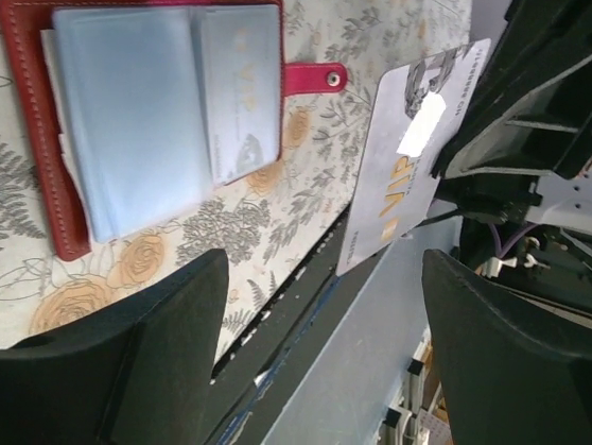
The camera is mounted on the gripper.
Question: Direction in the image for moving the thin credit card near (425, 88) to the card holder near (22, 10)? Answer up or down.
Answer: Up

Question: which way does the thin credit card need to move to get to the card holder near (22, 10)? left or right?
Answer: Left

